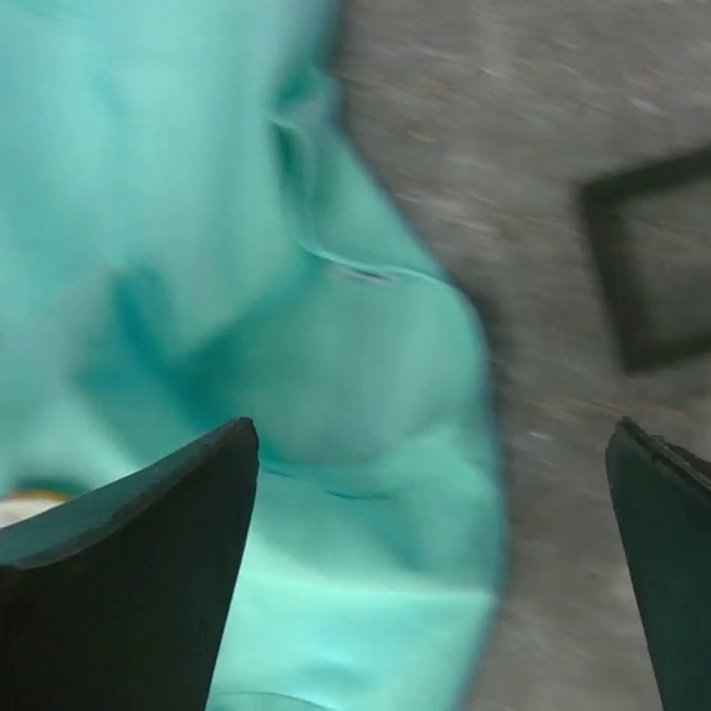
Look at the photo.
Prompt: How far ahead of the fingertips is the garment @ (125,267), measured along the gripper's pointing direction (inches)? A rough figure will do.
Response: around 5 inches

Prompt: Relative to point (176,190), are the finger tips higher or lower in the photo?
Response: lower

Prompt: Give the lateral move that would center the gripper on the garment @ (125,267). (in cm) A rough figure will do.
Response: 13 centimetres to the left

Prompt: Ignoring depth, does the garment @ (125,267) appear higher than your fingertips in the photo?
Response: yes

